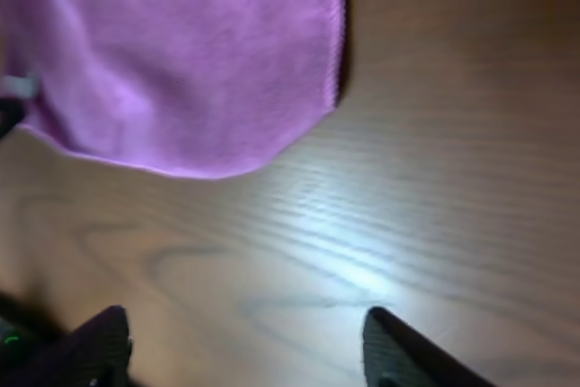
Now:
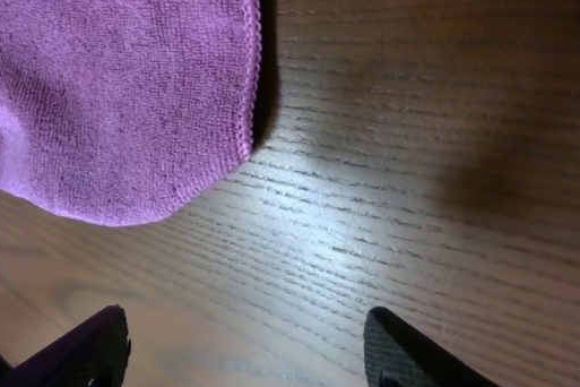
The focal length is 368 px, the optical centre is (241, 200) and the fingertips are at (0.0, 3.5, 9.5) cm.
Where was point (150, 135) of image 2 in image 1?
[255, 100]
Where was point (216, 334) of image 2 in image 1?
[292, 273]
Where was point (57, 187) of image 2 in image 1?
[175, 150]
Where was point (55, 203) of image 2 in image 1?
[173, 162]
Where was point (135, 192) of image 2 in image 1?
[241, 145]
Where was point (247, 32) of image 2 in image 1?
[334, 16]
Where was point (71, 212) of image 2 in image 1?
[186, 168]
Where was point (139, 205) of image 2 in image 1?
[245, 154]
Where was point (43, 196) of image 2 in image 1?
[162, 159]
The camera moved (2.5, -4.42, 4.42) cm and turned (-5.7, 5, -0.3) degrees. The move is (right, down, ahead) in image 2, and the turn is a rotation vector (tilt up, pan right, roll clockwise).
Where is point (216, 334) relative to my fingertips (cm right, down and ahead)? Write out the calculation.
Match in image 1: (292, 273)
Lens distortion: small
Corrected for the turn = (292, 273) rotated by (5.7, -5, 0.3) degrees = (259, 235)
Shift in y = 235 - 334 = -99 px
Pixels from centre = 235 - 200 = 35 px
Depth = (focal length * move down - pixels from centre * move ahead) / shift = (368 * (-4.42) - 35 * 4.42) / (-99) = (-1626.56 - 154.7) / (-99) = -1781.26 / (-99) = 18.0 cm
Right of the camera = (x - centre x) * depth / focal length = (216 - 241) * 18.0 / 368 = -1.2 cm
Down from the camera = (y - centre y) * depth / focal length = (334 - 200) * 18.0 / 368 = 6.6 cm
Offset = (right, down, depth) - fingertips = (-1.2, 6.6, 18.0) - (0.0, 3.5, 9.5) = (-1.2, 3.1, 8.5) cm
Would closing now pinch that exact spot? no
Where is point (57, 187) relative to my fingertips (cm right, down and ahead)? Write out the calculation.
Match in image 1: (175, 150)
Lens distortion: small
Corrected for the turn = (175, 150) rotated by (5.7, -5, 0.3) degrees = (140, 110)
Shift in x = 140 - 57 = 83 px
Pixels from centre = 140 - 241 = -101 px
Depth = (focal length * move right - pixels from centre * move ahead) / shift = (368 * 2.5 - (-101) * 4.42) / 83 = (920 - (-446.42)) / 83 = 1366.42 / 83 = 16.5 cm
Right of the camera = (x - centre x) * depth / focal length = (57 - 241) * 16.5 / 368 = -8.2 cm
Down from the camera = (y - centre y) * depth / focal length = (187 - 200) * 16.5 / 368 = -0.6 cm
Offset = (right, down, depth) - fingertips = (-8.2, -0.6, 16.5) - (0.0, 3.5, 9.5) = (-8.2, -4.1, 7.0) cm
Would closing now pinch that exact spot? no
